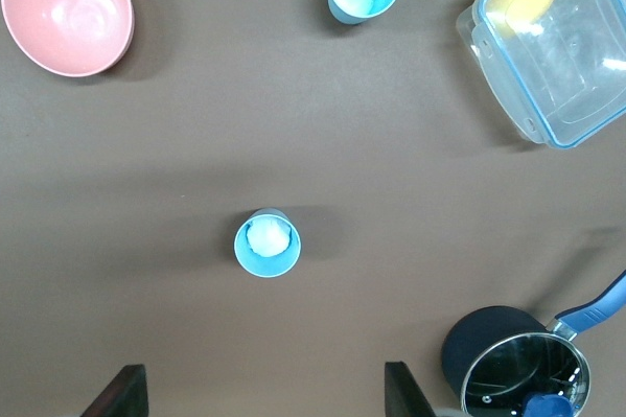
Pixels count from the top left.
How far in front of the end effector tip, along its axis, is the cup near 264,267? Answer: I'd say 13.2 inches.
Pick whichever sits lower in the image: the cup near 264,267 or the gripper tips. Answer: In the image, the gripper tips appear lower than the cup near 264,267.
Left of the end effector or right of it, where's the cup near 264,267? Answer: Should be left.
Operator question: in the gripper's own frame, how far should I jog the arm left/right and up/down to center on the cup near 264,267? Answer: Go 0.9 inches left and 1.4 inches down.
